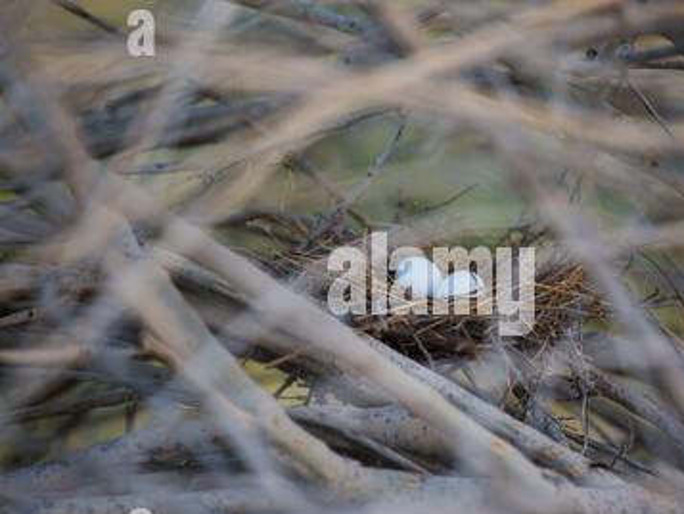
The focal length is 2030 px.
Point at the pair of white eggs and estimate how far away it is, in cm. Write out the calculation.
Position in the image: (435, 280)
Edges: (395, 273), (483, 290)
Apparent size = √((483 - 395)² + (290 - 273)²) = 90 px
True size ≈ 5.2 cm
Depth = focal length × true size / apparent size = 2030 × 5.2 / 90 = 117.3 cm
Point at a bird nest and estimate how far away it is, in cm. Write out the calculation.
Position in the image: (445, 328)
Edges: (265, 263), (602, 317)
Apparent size = √((602 - 265)² + (317 - 263)²) = 341 px
True size ≈ 19.5 cm
Depth = focal length × true size / apparent size = 2030 × 19.5 / 341 = 116.1 cm
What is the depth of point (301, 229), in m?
1.213
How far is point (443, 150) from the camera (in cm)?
122.5
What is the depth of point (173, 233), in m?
0.828
